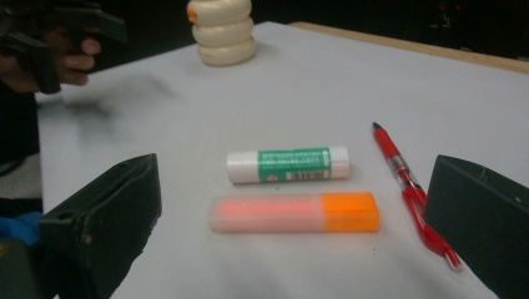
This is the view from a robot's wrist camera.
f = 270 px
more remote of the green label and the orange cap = The green label
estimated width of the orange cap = 3.4 centimetres
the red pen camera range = 18.9 centimetres
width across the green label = 2.4 centimetres
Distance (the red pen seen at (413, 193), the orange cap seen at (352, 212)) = 5.1 centimetres
